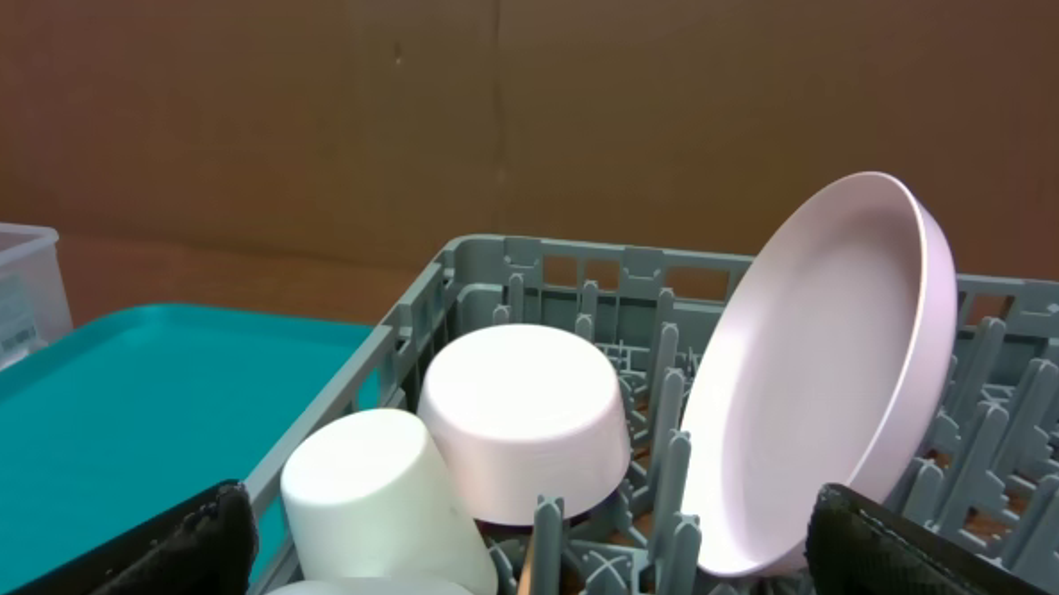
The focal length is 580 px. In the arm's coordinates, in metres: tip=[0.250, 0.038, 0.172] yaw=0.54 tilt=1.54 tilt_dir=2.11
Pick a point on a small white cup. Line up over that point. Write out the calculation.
Small white cup: at (381, 524)
Where the gripper would land: below the picture
Offset right in the picture ≈ -0.050 m
Offset up in the picture ≈ 0.076 m
Picture right, in the arm's axes = (cos(yaw), sin(yaw)) = (cos(0.54), sin(0.54)) = (0.858, 0.514)
Picture up, in the arm's axes = (-sin(yaw), cos(yaw)) = (-0.514, 0.858)
Move = offset right * picture right + offset up * picture up = -0.050 * (0.858, 0.514) + 0.076 * (-0.514, 0.858) = (-0.082, 0.040) m
Goal = tip + move = (0.250, 0.038) + (-0.082, 0.040) = (0.168, 0.078) m
Distance to move = sqrt((-0.082)^2 + 0.040^2) = 0.091 m
Already lined up (within 0.02 m)? 0.091 >= 0.02, so no
